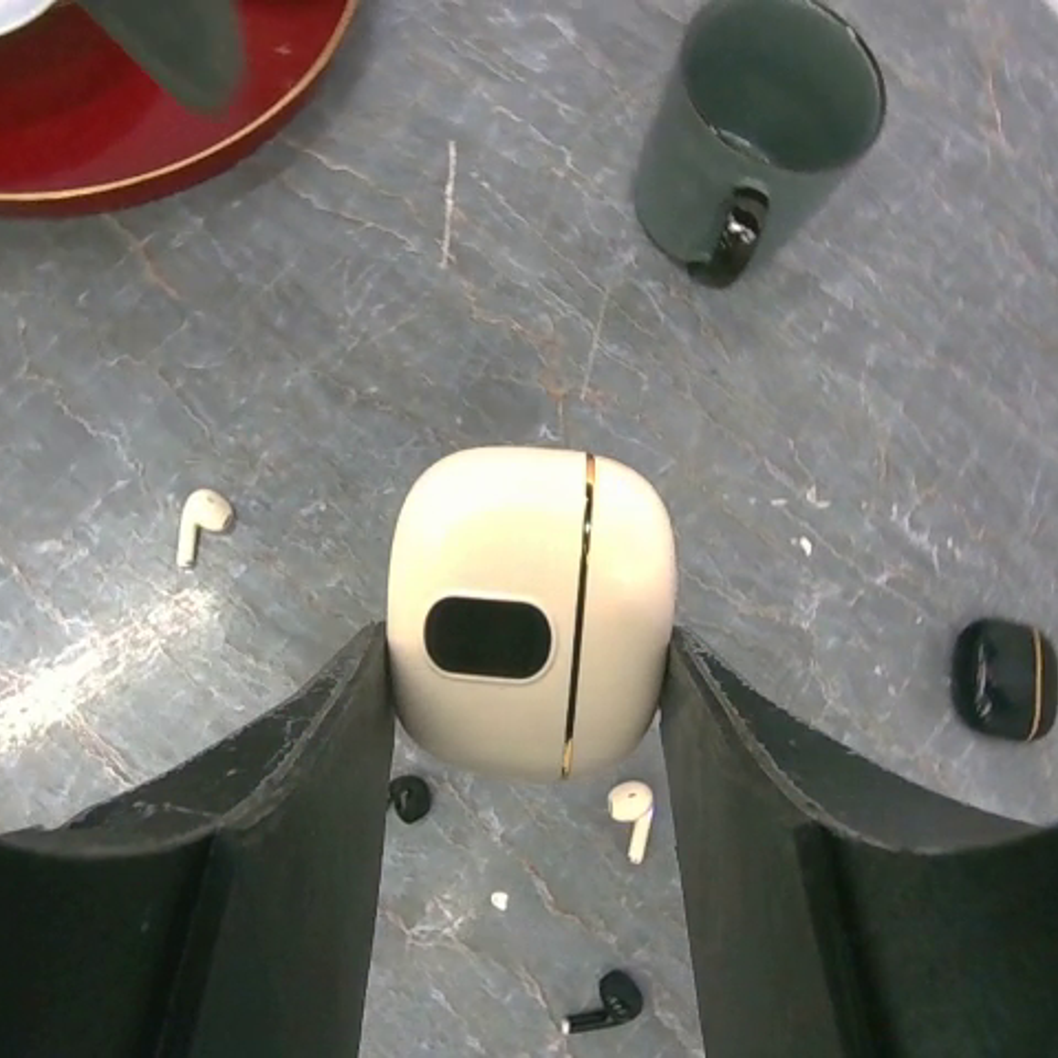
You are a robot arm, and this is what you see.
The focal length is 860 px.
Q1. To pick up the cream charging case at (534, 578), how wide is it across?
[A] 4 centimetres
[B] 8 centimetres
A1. A

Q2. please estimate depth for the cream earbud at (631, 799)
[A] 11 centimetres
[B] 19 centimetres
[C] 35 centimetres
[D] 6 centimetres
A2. C

